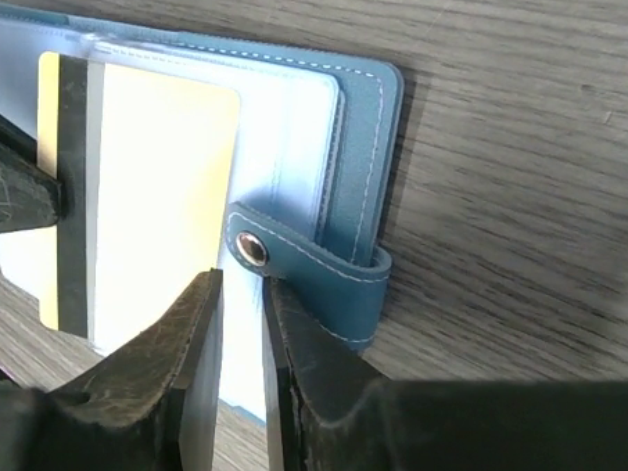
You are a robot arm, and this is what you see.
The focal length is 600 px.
[request] How far is pixel (81, 255) from where the picture was taken?
[reply] 6.6 inches
[request] Where along the depth axis is pixel (512, 269), counting from the camera?
[reply] 5.1 inches
[request] At what distance from the camera does pixel (147, 384) appear?
[reply] 3.1 inches
[request] How far is pixel (352, 263) from where the picture was taken?
[reply] 5.2 inches
[request] Depth reading at pixel (605, 234)?
[reply] 4.7 inches
